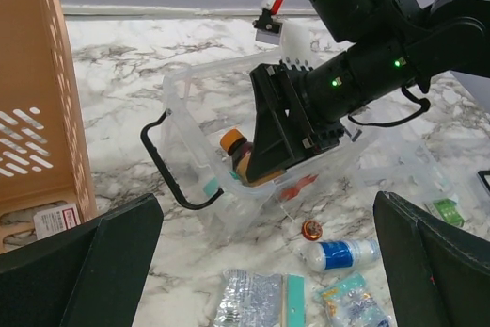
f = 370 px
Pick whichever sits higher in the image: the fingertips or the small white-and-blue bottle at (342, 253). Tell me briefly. In the image, the fingertips appear higher than the small white-and-blue bottle at (342, 253).
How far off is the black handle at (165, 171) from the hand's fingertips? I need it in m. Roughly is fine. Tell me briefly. Around 0.23m to the black handle at (165, 171).
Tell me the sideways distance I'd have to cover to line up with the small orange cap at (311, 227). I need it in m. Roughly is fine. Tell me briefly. Around 0.04m to the right.
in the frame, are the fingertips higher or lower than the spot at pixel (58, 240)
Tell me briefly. The fingertips are higher in the frame.
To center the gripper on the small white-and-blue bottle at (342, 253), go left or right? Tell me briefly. I'm going with right.
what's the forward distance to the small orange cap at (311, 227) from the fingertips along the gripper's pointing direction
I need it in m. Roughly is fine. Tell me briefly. Roughly 0.14m ahead of the tips.
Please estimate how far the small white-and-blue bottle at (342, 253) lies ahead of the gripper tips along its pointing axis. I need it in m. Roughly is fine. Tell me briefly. The small white-and-blue bottle at (342, 253): 0.10m.
